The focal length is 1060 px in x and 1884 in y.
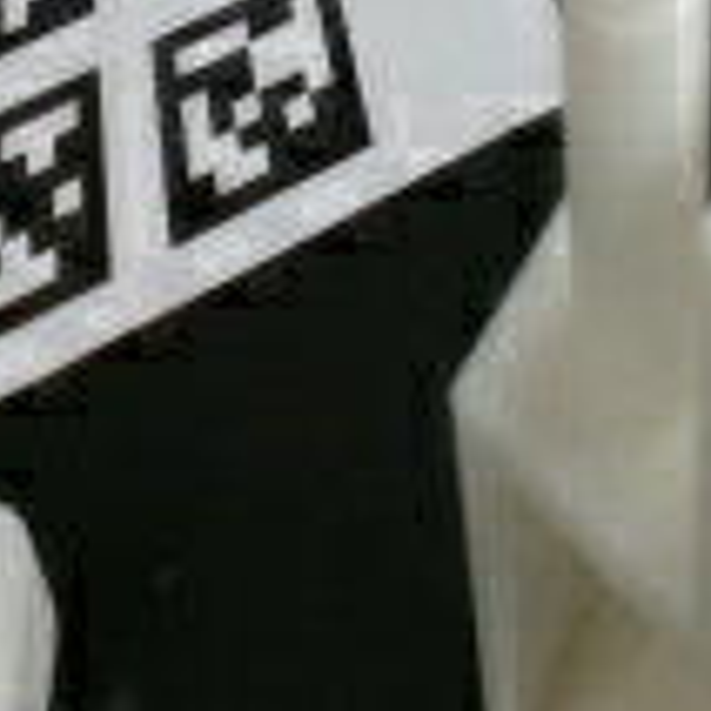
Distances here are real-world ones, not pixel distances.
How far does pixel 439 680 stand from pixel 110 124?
0.416 feet

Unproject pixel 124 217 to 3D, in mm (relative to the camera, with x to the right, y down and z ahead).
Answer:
(-53, -18, 252)

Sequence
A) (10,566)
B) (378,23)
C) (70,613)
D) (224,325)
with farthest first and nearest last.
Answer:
(378,23) > (224,325) > (70,613) > (10,566)

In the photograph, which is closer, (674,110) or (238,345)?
(674,110)

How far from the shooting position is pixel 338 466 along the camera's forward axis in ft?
0.687

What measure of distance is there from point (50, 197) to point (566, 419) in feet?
0.582

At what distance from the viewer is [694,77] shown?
9.2 cm

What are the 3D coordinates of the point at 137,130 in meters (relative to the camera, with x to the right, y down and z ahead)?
(-0.053, -0.031, 0.264)

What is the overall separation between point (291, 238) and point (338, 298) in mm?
17

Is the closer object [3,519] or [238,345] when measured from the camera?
[3,519]

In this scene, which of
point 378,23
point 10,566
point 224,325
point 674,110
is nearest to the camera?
point 674,110

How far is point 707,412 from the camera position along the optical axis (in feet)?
0.274

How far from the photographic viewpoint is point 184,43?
0.901ft

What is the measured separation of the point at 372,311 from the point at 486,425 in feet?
0.365

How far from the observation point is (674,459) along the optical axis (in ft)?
0.346

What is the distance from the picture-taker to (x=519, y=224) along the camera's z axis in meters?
0.226

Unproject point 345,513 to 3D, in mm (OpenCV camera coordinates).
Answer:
(-2, 17, 205)

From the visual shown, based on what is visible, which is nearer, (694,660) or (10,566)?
(694,660)

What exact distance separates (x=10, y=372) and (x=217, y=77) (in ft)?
0.208

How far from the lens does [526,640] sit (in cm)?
13.3

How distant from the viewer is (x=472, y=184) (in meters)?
0.234

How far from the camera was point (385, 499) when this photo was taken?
204mm

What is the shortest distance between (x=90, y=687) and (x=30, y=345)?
0.188ft
